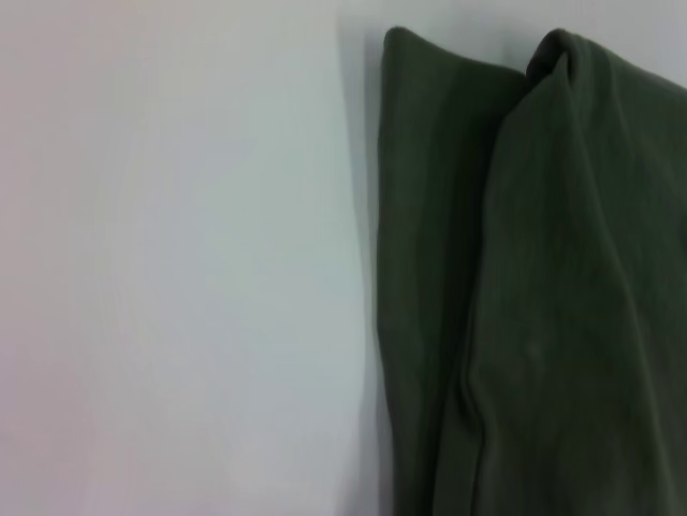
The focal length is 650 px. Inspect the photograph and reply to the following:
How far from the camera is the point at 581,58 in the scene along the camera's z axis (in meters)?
0.244

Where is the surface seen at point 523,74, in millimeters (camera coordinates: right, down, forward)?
(74, -74, 261)

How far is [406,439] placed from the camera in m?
0.209

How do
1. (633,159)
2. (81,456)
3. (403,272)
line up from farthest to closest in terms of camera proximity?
(633,159) > (403,272) > (81,456)

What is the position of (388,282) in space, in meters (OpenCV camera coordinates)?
(0.017, 0.007, 0.219)

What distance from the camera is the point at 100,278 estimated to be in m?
0.187

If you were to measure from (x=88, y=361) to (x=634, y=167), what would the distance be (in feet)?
0.704

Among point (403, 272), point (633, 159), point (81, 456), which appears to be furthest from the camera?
point (633, 159)

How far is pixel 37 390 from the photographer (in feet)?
0.572

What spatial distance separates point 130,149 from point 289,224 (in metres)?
0.054

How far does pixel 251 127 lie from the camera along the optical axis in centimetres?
21.7

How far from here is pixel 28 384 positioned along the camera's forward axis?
6.84 inches

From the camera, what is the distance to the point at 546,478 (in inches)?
8.24

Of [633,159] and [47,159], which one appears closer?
[47,159]

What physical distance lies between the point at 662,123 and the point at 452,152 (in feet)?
0.337

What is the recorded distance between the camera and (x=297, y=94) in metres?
0.227

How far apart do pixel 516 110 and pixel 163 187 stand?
0.429 ft

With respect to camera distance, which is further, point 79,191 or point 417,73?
point 417,73

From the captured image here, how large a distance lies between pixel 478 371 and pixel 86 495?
0.121 metres

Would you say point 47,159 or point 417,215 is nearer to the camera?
point 47,159

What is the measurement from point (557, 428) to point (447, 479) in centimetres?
4.0

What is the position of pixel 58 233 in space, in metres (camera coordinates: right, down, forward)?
(-0.078, -0.008, 0.185)

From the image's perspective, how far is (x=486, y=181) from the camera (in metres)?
0.237
